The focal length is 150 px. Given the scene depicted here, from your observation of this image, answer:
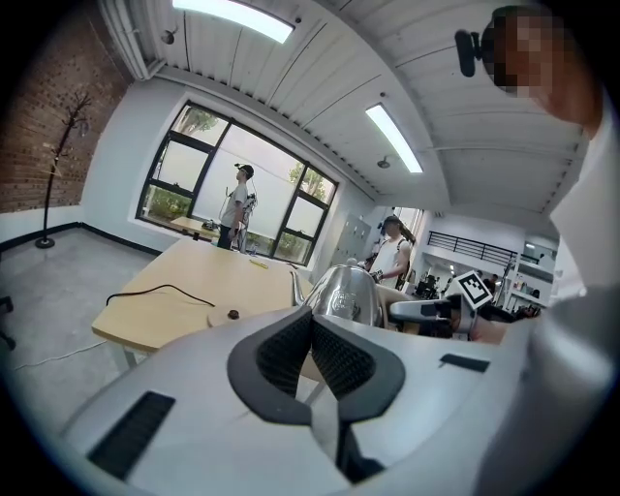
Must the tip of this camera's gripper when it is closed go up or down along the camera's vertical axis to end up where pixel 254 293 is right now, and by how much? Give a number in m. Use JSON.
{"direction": "down", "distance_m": 0.174}

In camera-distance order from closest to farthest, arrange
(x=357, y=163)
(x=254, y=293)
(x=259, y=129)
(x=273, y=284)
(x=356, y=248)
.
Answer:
1. (x=254, y=293)
2. (x=273, y=284)
3. (x=259, y=129)
4. (x=357, y=163)
5. (x=356, y=248)

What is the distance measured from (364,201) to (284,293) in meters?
3.467

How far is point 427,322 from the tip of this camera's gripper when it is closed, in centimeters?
19.7

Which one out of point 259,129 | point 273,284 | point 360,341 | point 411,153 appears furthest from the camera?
point 259,129

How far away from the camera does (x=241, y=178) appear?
1.698 meters

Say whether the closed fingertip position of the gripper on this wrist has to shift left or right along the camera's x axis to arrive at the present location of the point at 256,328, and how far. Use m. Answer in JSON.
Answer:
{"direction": "left", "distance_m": 0.043}

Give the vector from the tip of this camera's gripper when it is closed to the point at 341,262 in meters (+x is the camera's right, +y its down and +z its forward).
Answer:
(0.655, 0.296, 2.909)

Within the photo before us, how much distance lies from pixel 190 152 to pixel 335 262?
3.291 metres

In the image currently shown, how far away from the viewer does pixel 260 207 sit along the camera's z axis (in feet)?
8.612

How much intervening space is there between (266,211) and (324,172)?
154.5 centimetres

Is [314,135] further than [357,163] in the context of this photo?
No

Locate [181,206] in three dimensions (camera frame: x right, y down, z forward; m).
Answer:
(-2.100, -0.634, 1.906)

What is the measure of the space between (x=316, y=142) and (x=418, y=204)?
8.292ft

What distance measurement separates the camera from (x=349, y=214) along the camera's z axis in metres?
2.801

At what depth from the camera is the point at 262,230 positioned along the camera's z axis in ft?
8.948

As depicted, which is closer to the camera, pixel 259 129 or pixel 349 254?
pixel 259 129

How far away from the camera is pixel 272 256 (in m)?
2.898

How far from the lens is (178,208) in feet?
6.192

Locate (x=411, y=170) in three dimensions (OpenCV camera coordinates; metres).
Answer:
(1.413, -1.055, 1.671)

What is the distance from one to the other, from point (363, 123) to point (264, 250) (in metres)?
2.742

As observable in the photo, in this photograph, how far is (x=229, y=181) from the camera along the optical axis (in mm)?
2227

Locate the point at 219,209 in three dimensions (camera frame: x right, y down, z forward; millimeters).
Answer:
(-1563, -619, 2262)

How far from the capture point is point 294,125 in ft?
6.932

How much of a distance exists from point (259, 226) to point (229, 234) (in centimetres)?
104.8

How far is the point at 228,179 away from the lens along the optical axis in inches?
87.07

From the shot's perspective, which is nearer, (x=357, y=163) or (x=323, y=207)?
(x=357, y=163)
